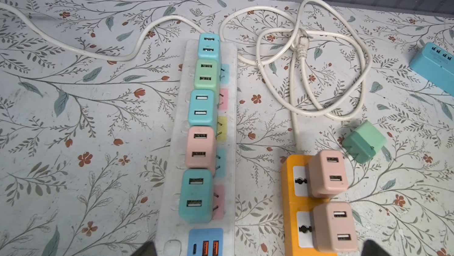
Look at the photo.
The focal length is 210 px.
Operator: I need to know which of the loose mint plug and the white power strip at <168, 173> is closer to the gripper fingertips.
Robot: The white power strip
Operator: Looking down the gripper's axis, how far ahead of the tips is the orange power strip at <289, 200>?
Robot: Around 11.6 cm
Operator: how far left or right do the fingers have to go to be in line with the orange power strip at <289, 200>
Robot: 3.6 cm to the right
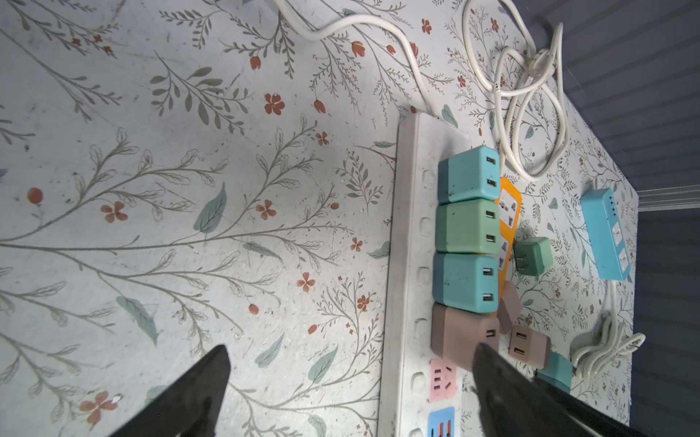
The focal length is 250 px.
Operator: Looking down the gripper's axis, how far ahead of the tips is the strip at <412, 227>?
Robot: Around 12.7 cm
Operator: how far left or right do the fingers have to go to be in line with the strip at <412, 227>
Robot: 5.6 cm to the right
